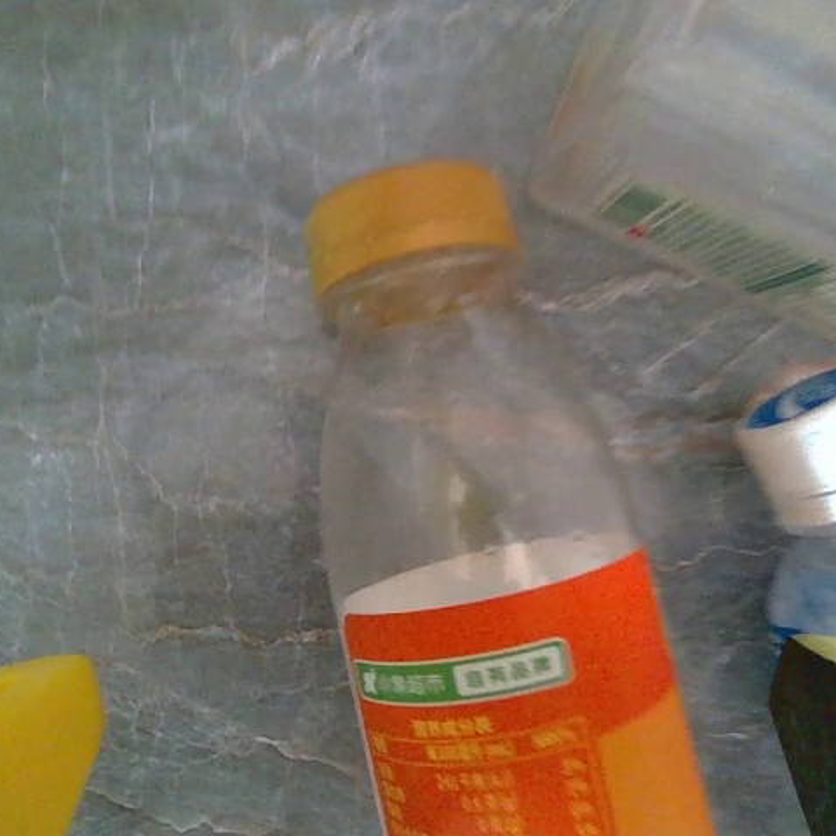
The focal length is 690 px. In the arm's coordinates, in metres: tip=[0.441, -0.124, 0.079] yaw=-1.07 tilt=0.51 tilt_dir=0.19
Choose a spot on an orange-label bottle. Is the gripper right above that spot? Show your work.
Orange-label bottle: at (525, 713)
Spot straight below the gripper: (425, 654)
Error right in the picture ~ 0.014 m
Error up in the picture ~ -0.008 m
Picture right, in the arm's axes = (cos(yaw), sin(yaw)) = (cos(-1.07), sin(-1.07)) = (0.480, -0.877)
Picture up, in the arm's axes = (-sin(yaw), cos(yaw)) = (0.877, 0.480)
Move = error right * picture right + error up * picture up = 0.014 * (0.480, -0.877) + (-0.008) * (0.877, 0.480) = (0.000, -0.016) m
Target = tip + move = (0.441, -0.124) + (0.000, -0.016) = (0.441, -0.140) m
Length of the move = sqrt(0.000**2 + (-0.016)**2) = 0.016 m
Lined up (within 0.02 m)? 0.016 < 0.02, so yes
